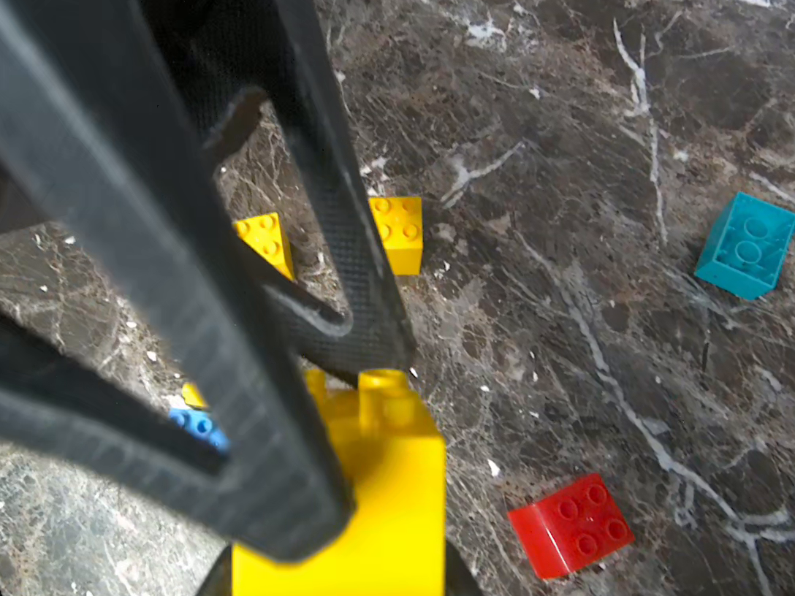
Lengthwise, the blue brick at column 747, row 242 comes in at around 5.3 centimetres.
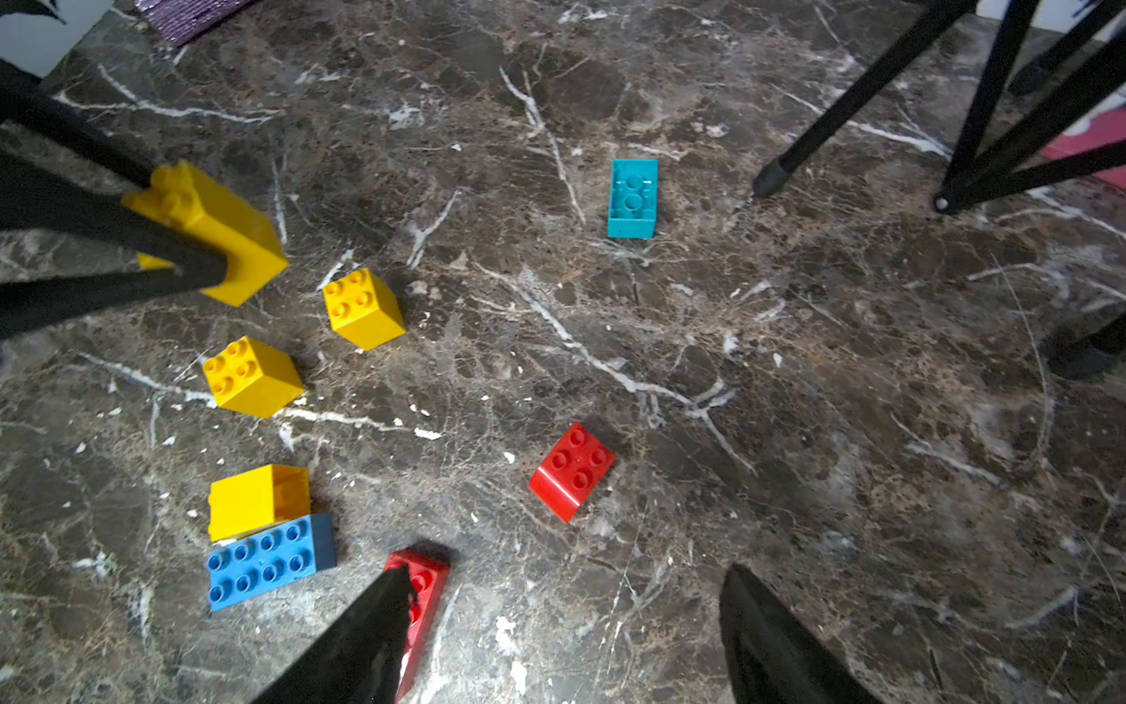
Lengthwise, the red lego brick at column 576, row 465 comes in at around 4.6 centimetres.
